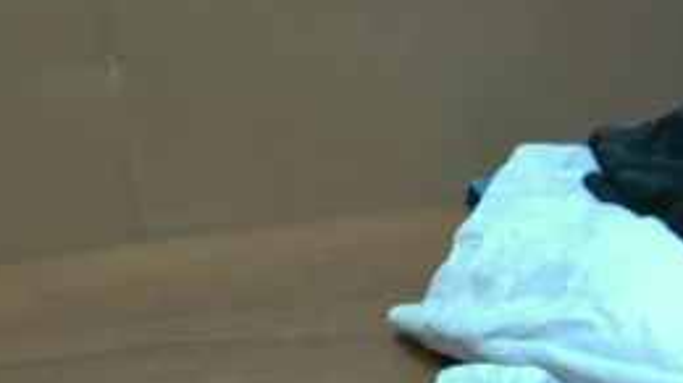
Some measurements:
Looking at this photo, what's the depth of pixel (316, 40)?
I'd estimate 58.8 centimetres.
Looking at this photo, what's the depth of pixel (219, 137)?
I'd estimate 60.5 centimetres.
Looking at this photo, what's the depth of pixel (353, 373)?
I'd estimate 44.9 centimetres.
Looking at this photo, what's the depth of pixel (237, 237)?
I'd estimate 62.1 centimetres.
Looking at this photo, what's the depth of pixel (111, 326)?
I'd estimate 51.4 centimetres.
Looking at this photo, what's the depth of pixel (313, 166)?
I'd estimate 61.9 centimetres.
